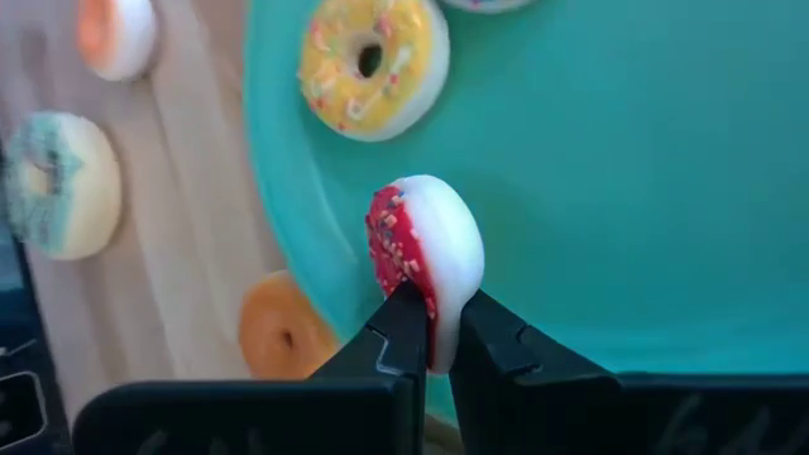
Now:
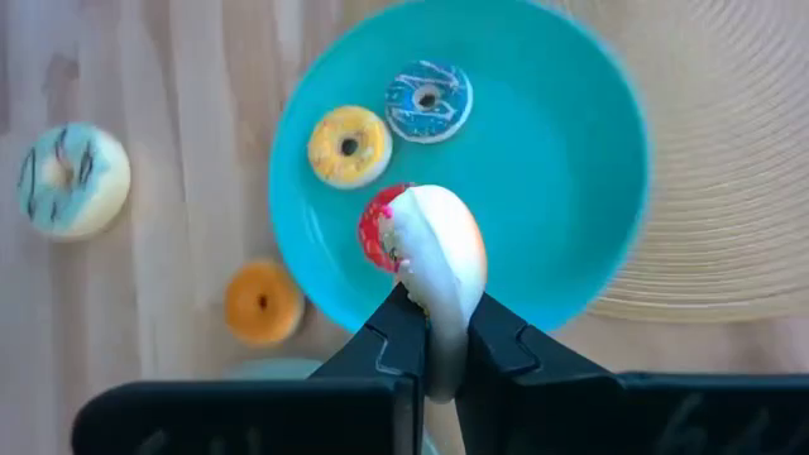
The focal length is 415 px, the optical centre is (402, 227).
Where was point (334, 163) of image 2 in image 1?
[346, 98]
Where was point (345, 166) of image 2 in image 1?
[367, 97]
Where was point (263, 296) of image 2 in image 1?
[287, 332]
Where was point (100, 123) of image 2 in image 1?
[80, 103]
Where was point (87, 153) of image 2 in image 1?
[52, 150]
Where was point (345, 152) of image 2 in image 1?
[366, 71]
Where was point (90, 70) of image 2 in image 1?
[55, 35]
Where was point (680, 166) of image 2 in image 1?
out of view
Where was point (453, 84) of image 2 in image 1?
out of view
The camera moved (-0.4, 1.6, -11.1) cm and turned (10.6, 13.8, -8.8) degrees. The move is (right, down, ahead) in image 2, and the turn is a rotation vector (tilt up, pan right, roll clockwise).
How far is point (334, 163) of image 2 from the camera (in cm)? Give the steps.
Same point in image 1: (346, 98)
Lens distortion: small
With the camera's turn undone = (346, 98) rotated by (-10.6, -13.8, 8.8) degrees = (259, 159)
Disparity in x = 259 - 334 = -75 px
Pixels from centre = 259 - 402 = -143 px
Depth = (focal length * move right - pixels from centre * move ahead) / disparity = (415 * (-0.4) - (-143) * (-11.1)) / (-75) = (-166 - 1587.3) / (-75) = -1753.3 / (-75) = 23.4 cm
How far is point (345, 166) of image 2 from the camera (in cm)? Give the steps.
Same point in image 1: (367, 97)
Lens distortion: small
With the camera's turn undone = (367, 97) rotated by (-10.6, -13.8, 8.8) degrees = (281, 162)
Disparity in x = 281 - 345 = -64 px
Pixels from centre = 281 - 402 = -121 px
Depth = (focal length * move right - pixels from centre * move ahead) / disparity = (415 * (-0.4) - (-121) * (-11.1)) / (-64) = (-166 - 1343.1) / (-64) = -1509.1 / (-64) = 23.6 cm
